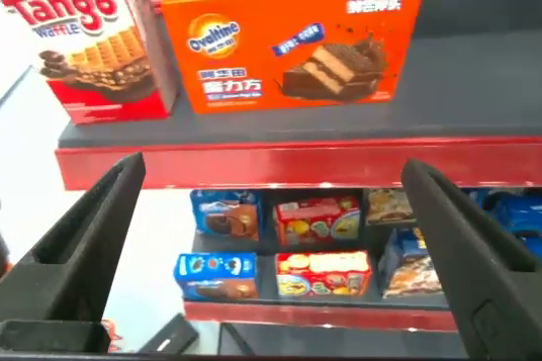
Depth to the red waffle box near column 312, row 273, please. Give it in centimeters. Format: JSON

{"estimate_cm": 52.9}

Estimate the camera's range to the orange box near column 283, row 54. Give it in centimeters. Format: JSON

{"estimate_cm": 23.9}

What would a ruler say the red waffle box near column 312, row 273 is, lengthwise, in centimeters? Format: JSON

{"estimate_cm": 14.6}

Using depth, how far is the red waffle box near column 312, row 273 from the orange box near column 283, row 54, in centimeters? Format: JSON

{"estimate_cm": 37.8}

